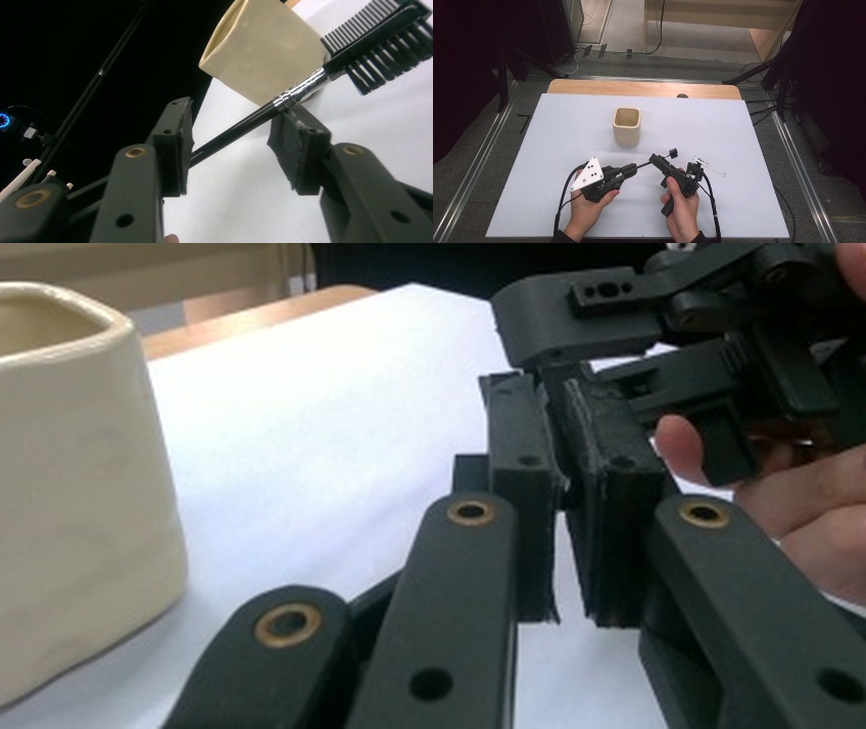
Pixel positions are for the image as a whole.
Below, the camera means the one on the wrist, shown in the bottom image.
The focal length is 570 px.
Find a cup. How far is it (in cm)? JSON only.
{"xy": [45, 486], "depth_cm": 15.5}
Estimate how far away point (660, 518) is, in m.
0.075
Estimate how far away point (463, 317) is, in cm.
53.4
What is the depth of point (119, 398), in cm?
16.4
